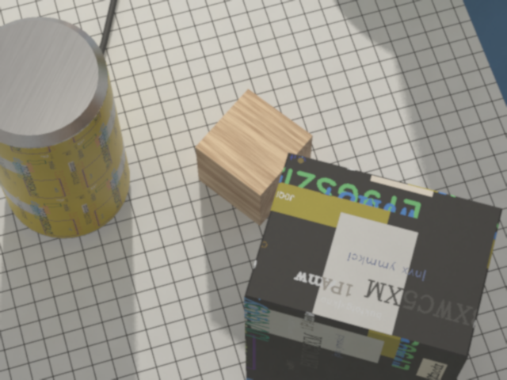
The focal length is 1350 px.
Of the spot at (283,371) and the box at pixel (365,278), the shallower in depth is the box at pixel (365,278).
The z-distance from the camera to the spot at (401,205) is 540 mm.
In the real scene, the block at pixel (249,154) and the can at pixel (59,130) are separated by 118 mm, point to point.
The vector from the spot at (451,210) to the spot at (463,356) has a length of 60 mm.
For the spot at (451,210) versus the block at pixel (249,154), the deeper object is the block at pixel (249,154).
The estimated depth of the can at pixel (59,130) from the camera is 592 mm.
